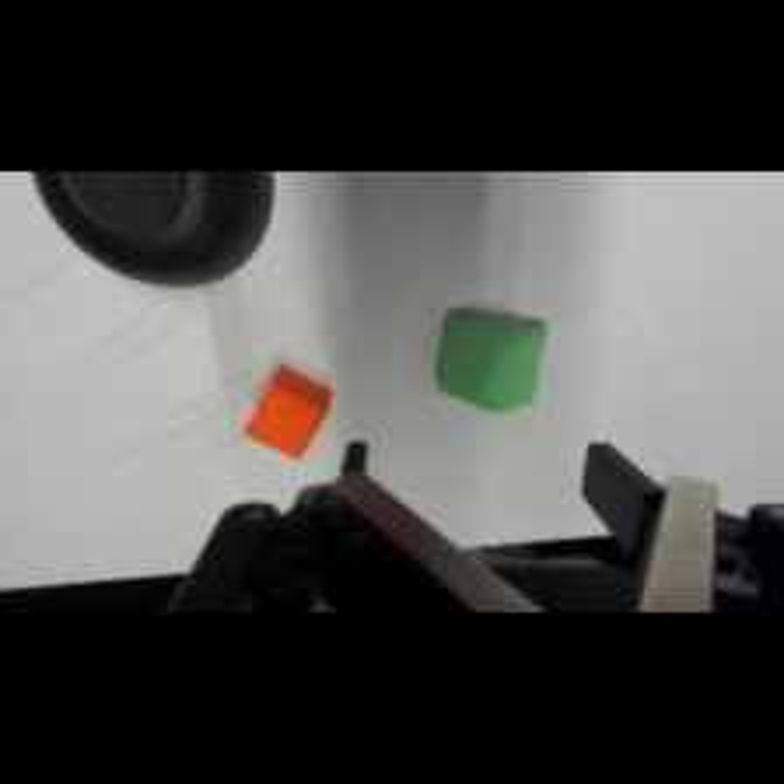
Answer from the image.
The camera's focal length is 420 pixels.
1. When passing the green triangle over to the small orange cube near column 288, row 411, does the object travel leftward in the photo?
Yes
2. To bring the small orange cube near column 288, row 411 horizontally closer to the green triangle, is moving it rightward in the image the wrong way?
No
